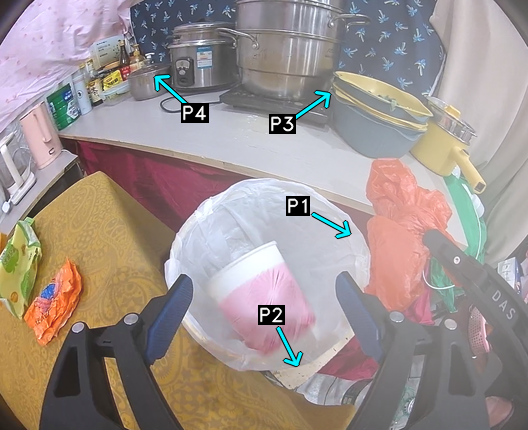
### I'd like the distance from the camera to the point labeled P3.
47.6 cm

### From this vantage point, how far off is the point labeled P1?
27.4 cm

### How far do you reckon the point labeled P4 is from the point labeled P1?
77.3 cm

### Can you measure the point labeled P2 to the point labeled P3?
57.5 cm

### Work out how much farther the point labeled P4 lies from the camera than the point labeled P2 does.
39.1 cm

